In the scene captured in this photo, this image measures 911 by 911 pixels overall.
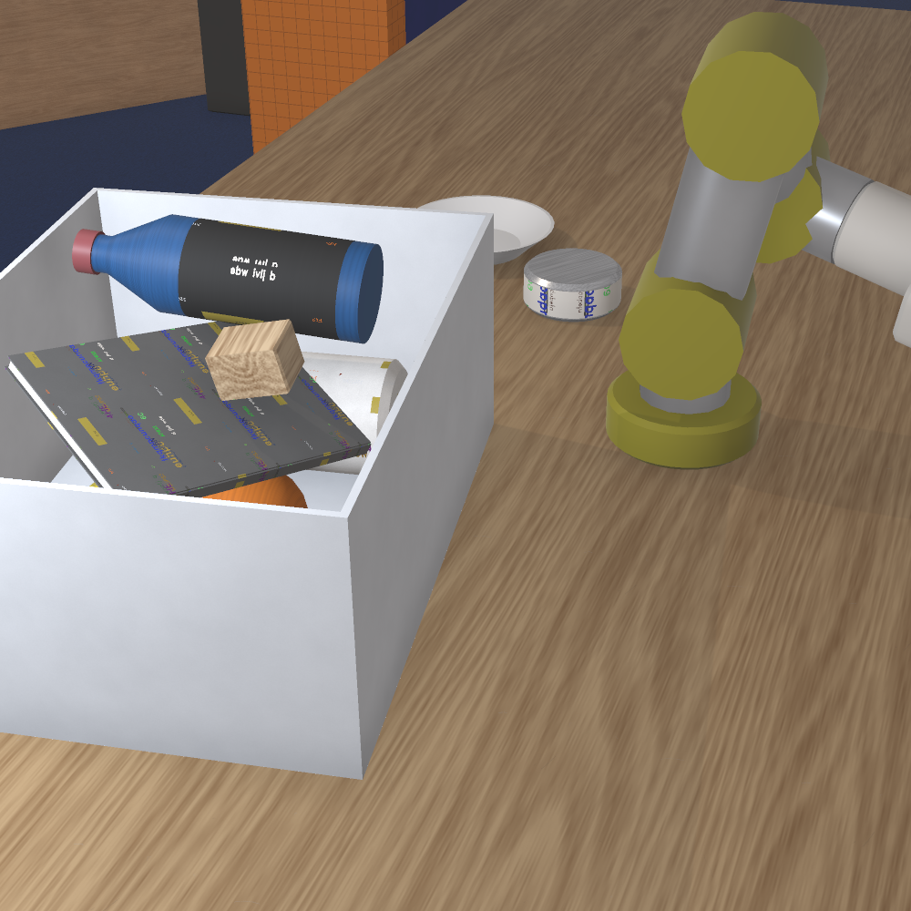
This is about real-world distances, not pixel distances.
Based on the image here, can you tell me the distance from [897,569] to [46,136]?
9.696 feet

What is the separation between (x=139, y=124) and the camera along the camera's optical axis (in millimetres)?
3647

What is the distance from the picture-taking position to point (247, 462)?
3.149ft

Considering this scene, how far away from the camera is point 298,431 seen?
1.004m

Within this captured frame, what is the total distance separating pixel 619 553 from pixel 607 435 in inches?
6.13

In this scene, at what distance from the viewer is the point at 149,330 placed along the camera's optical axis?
120.4cm

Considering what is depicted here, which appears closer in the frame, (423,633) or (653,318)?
(423,633)

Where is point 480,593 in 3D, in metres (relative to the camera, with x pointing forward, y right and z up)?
(1.000, 0.016, -0.088)

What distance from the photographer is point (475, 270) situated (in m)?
1.051

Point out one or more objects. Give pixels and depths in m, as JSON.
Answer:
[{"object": "block", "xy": [255, 360], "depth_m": 0.972}, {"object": "can", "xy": [572, 284], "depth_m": 1.321}]

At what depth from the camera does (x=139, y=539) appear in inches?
31.47

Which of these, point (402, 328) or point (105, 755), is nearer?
point (105, 755)

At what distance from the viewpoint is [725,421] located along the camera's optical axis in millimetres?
1117

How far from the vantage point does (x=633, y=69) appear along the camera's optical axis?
1954 millimetres

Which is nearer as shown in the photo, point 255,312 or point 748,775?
point 748,775

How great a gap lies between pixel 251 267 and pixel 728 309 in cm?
32.2

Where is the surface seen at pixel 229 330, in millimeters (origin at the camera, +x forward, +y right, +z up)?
(1003, -145, 80)

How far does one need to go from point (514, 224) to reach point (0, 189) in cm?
209.2
